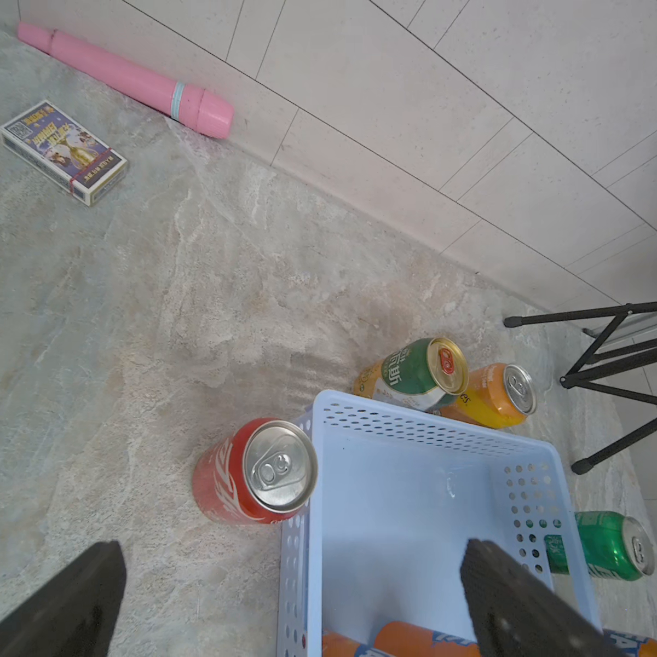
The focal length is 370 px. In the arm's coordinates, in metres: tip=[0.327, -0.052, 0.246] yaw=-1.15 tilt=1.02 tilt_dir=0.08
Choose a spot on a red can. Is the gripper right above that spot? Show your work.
Red can: at (257, 471)
Spot straight below the gripper: (149, 544)
Gap right in the picture ≈ 0.039 m
Gap up in the picture ≈ 0.038 m
Picture right, in the arm's axes = (cos(yaw), sin(yaw)) = (cos(-1.15), sin(-1.15)) = (0.408, -0.913)
Picture up, in the arm's axes = (-sin(yaw), cos(yaw)) = (0.913, 0.408)
Move = gap right × picture right + gap up × picture up = 0.039 × (0.408, -0.913) + 0.038 × (0.913, 0.408) = (0.051, -0.020) m
Target = tip + move = (0.327, -0.052) + (0.051, -0.020) = (0.378, -0.072) m
Length of the move = √(0.051² + (-0.020)²) = 0.055 m
Lined up (within 0.02 m)? 0.055 ≥ 0.02, so no
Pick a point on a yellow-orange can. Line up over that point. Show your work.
Yellow-orange can: at (498, 400)
Spot straight below the gripper: (149, 544)
Gap right in the picture ≈ 0.302 m
Gap up in the picture ≈ 0.121 m
Picture right, in the arm's axes = (cos(yaw), sin(yaw)) = (cos(-1.15), sin(-1.15)) = (0.408, -0.913)
Picture up, in the arm's axes = (-sin(yaw), cos(yaw)) = (0.913, 0.408)
Move = gap right × picture right + gap up × picture up = 0.302 × (0.408, -0.913) + 0.121 × (0.913, 0.408) = (0.234, -0.226) m
Target = tip + move = (0.327, -0.052) + (0.234, -0.226) = (0.561, -0.278) m
Length of the move = √(0.234² + (-0.226)²) = 0.325 m
Already lined up (within 0.02 m)? 0.325 ≥ 0.02, so no
